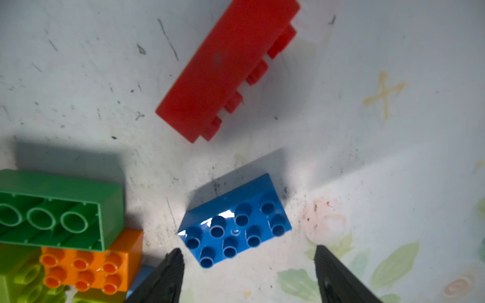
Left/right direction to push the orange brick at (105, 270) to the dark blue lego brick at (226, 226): right.
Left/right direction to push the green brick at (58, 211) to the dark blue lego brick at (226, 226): right.
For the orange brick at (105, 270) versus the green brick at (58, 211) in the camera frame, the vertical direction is down.
